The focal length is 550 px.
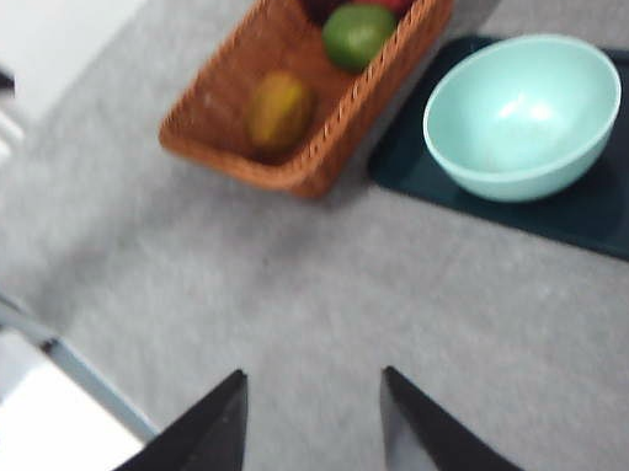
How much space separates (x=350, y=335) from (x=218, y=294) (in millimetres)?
129

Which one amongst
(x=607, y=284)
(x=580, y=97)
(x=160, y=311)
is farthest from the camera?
(x=160, y=311)

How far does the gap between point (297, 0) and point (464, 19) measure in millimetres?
170

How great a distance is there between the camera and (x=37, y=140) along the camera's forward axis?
0.74 m

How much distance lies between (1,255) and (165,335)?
290 millimetres

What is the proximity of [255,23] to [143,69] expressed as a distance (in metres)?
0.23

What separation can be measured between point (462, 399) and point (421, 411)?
0.832 feet

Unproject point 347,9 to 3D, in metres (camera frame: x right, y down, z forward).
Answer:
(0.029, -0.198, 0.494)

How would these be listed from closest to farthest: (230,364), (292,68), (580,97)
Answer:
(580,97)
(230,364)
(292,68)

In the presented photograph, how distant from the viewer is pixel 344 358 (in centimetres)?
37.9

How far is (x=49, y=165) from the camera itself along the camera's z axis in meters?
0.69

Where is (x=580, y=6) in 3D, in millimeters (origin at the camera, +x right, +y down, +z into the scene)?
(219, -189, 468)

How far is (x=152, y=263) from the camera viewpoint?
20.28 inches

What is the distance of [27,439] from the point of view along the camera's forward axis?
45.6 cm

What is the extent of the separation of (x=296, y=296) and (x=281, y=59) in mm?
277

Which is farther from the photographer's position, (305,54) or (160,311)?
(305,54)

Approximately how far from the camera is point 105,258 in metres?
0.55

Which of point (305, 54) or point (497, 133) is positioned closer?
point (497, 133)

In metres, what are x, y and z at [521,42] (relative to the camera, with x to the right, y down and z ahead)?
(0.143, -0.134, 0.393)

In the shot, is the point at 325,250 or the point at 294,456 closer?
the point at 294,456

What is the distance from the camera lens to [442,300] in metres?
0.37

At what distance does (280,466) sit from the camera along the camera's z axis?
1.168 ft

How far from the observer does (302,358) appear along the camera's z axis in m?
0.39
